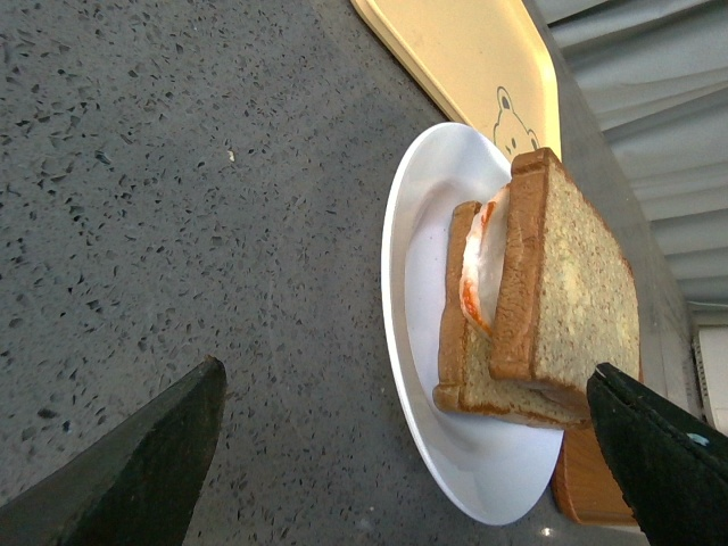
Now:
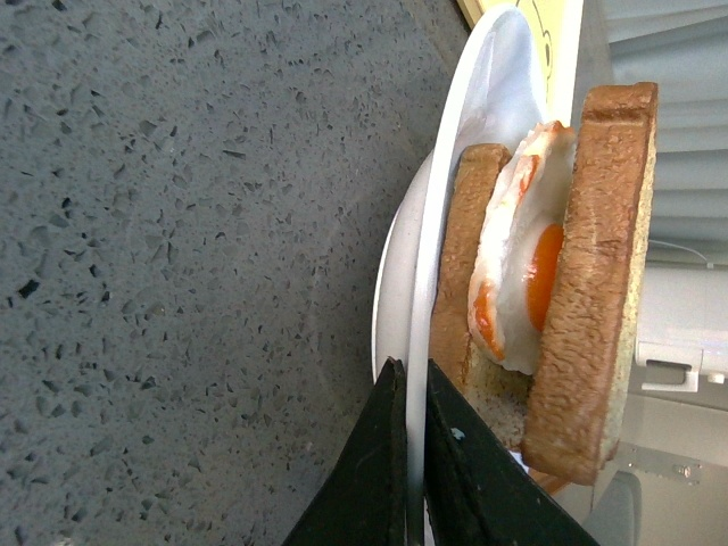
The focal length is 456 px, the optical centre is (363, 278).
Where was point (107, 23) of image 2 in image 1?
[276, 152]
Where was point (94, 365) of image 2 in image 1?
[274, 308]
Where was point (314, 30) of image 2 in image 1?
[365, 145]
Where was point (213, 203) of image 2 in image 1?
[321, 234]
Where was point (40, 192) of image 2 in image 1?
[254, 224]
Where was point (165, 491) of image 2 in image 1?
[305, 387]
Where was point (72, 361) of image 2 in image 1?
[265, 303]
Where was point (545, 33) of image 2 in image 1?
[529, 131]
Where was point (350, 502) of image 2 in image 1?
on the gripper
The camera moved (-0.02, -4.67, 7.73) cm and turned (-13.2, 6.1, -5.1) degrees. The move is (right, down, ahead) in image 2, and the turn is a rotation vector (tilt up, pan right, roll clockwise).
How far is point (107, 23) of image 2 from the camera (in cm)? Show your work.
Same point in image 1: (276, 152)
Lens distortion: small
Corrected for the turn = (276, 152) rotated by (13.2, -6.1, 5.1) degrees = (231, 13)
Shift in x = 231 − 107 = 124 px
Pixels from centre = 231 − 363 = -132 px
Depth = (focal length × move right − pixels from centre × move ahead) ÷ shift = (456 × (-0.02) − (-132) × 7.73) ÷ 124 = (-9.12 − (-1020.36)) ÷ 124 = 1011.24 ÷ 124 = 8.2 cm
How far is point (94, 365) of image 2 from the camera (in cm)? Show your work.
Same point in image 1: (274, 308)
Lens distortion: small
Corrected for the turn = (274, 308) rotated by (13.2, -6.1, 5.1) degrees = (223, 191)
Shift in y = 191 − 365 = -174 px
Pixels from centre = 191 − 278 = -87 px
Depth = (focal length × move down − pixels from centre × move ahead) ÷ shift = (456 × (-4.67) − (-87) × 7.73) ÷ (-174) = (-2129.52 − (-672.51)) ÷ (-174) = -1457.01 ÷ (-174) = 8.4 cm
